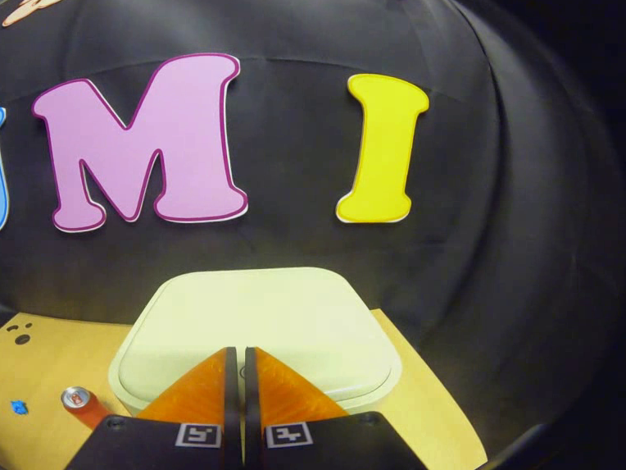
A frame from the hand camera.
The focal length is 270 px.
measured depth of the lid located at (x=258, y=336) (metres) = 0.184
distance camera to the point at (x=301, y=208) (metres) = 0.427
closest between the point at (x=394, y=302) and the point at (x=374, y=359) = point at (x=374, y=359)
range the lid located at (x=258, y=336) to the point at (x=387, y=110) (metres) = 0.407
